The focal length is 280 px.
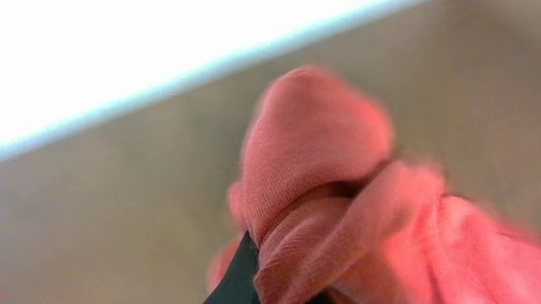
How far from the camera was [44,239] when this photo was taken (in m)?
0.318

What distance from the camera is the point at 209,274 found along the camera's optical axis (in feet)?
0.906

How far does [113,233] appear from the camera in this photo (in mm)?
312

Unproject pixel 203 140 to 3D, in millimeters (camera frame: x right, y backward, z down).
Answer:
(-85, -362, -13)

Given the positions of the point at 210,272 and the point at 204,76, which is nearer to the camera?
the point at 210,272

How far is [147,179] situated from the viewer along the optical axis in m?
0.342

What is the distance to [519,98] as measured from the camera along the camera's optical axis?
0.336m

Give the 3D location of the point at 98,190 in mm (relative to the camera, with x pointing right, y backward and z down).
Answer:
(-214, -343, 50)

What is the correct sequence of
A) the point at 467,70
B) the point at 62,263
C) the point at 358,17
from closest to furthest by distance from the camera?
the point at 62,263
the point at 467,70
the point at 358,17

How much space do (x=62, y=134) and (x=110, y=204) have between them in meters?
0.154

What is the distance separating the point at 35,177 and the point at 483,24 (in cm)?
67.5

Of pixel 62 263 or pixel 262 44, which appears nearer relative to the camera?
pixel 62 263

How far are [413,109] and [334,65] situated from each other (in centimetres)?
12.7

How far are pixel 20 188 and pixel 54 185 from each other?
4.8cm

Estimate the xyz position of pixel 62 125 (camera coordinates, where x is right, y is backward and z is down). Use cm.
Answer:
(-29.2, -38.7, -3.6)

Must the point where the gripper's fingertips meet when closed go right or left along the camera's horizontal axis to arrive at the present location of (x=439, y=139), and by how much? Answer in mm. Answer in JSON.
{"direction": "right", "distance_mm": 203}

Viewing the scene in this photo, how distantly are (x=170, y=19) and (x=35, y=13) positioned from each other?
123 millimetres

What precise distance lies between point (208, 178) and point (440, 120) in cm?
29.3

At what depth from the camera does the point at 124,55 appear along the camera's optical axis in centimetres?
31.9

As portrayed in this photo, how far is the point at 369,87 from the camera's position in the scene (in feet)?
1.224

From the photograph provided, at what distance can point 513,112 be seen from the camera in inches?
12.88

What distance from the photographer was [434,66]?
37.8 centimetres

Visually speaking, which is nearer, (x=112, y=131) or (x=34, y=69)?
(x=34, y=69)

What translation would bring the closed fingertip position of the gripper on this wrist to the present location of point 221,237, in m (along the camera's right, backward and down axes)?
(-0.050, -0.200, 0.059)

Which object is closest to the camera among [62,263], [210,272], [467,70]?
[210,272]

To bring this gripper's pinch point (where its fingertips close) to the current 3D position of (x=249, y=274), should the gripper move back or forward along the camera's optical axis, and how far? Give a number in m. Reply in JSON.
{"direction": "back", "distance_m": 0.029}

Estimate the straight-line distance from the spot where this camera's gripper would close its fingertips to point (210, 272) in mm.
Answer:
211
